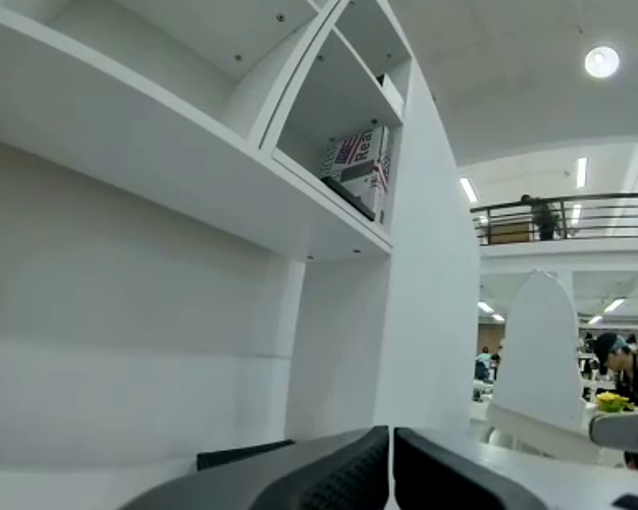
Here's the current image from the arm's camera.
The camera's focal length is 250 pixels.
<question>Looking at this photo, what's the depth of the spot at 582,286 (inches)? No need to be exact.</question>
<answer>97</answer>
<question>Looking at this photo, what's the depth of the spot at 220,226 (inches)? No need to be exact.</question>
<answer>19</answer>
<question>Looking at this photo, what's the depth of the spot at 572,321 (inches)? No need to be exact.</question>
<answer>31</answer>
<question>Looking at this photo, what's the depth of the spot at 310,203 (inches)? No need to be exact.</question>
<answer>13</answer>
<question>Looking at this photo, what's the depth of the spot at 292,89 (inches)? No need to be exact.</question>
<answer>12</answer>
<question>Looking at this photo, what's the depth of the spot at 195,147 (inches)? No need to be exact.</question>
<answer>10</answer>
